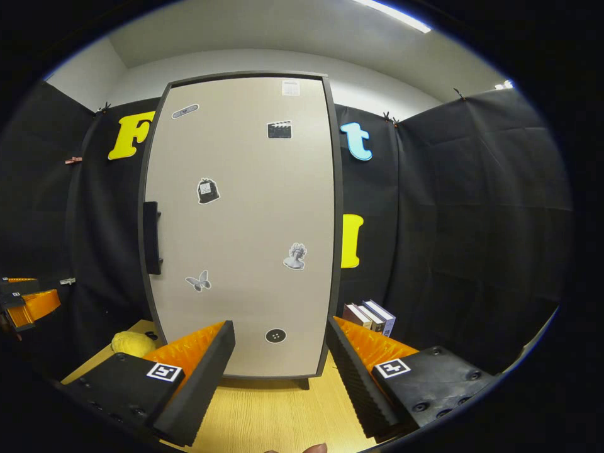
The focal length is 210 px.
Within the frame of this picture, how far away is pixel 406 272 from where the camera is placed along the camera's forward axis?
35.54 inches

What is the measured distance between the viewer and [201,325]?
0.27 metres

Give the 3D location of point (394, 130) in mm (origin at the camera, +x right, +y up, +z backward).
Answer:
(593, 668, -1025)

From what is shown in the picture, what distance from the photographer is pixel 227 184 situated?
28.3 cm

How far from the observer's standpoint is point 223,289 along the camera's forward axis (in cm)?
28.1

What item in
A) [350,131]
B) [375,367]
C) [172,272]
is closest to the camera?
[375,367]

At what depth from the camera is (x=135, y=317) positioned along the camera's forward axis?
2.018ft

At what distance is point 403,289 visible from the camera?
898mm

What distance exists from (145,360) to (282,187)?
0.955ft

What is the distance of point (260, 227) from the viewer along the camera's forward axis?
0.29m

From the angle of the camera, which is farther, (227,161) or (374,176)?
(374,176)

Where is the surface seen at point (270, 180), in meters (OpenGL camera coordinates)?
(-0.048, 0.080, -0.298)

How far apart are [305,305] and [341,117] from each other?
41.46 inches

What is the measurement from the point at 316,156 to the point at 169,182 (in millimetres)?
244

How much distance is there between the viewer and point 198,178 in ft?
0.89

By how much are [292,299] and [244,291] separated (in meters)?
0.08

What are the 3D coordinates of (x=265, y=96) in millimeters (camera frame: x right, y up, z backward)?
(-56, 272, -293)

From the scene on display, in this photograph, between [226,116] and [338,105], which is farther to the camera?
[338,105]

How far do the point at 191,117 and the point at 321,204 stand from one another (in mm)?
288

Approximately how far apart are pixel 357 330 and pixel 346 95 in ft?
4.42

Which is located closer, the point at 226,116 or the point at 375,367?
the point at 375,367

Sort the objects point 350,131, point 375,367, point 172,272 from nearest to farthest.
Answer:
point 375,367
point 172,272
point 350,131

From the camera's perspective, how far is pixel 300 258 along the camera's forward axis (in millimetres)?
309
